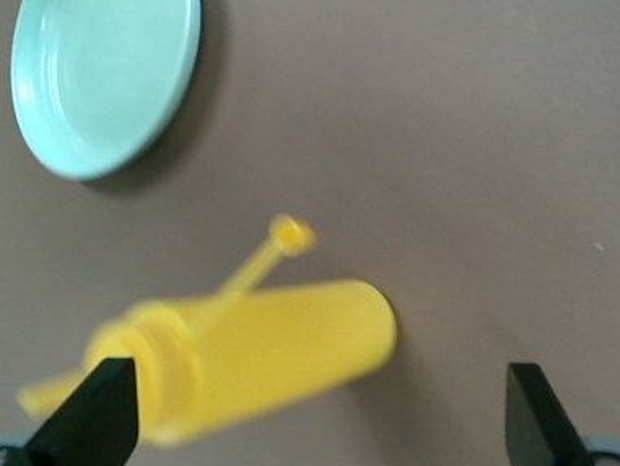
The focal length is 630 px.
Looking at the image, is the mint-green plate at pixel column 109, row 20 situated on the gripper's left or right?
left
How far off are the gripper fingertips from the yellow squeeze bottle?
roughly 6.6 cm
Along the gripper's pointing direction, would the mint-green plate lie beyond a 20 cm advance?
yes
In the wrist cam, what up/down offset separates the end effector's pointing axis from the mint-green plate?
up 11.7 cm
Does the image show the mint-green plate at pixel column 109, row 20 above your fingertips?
yes
